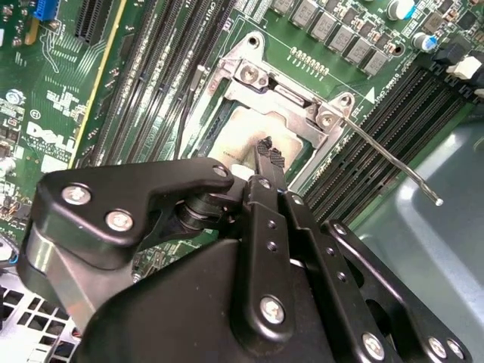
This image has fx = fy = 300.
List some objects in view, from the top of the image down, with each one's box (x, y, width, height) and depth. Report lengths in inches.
- green motherboard: [0, 0, 484, 242], 5.9 in
- black memory slot: [107, 0, 77, 163], 5.4 in
- black memory slot: [92, 0, 76, 165], 5.3 in
- black memory slot: [127, 0, 82, 163], 5.3 in
- black memory slot: [74, 0, 39, 45], 4.9 in
- cylindrical capacitor: [412, 32, 25, 20], 5.2 in
- white plastic connector: [447, 56, 35, 24], 5.1 in
- black memory slot: [305, 62, 168, 161], 6.0 in
- white plastic grid: [0, 271, 79, 92], 8.9 in

